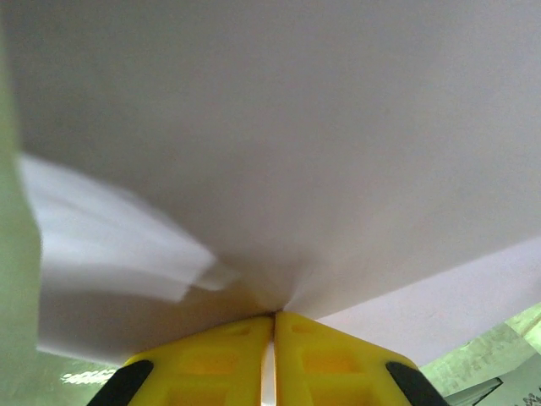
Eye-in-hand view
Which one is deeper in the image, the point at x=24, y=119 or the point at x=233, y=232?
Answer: The point at x=233, y=232, by depth.
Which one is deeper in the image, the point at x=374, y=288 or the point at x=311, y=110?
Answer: The point at x=374, y=288, by depth.
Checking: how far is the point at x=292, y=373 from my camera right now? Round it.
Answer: 6 centimetres or so.
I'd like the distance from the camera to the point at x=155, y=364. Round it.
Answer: 6 centimetres from the camera.
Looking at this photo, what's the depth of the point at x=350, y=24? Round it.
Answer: 6 centimetres from the camera.
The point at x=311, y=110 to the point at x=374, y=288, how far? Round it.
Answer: About 7 centimetres, straight-line.
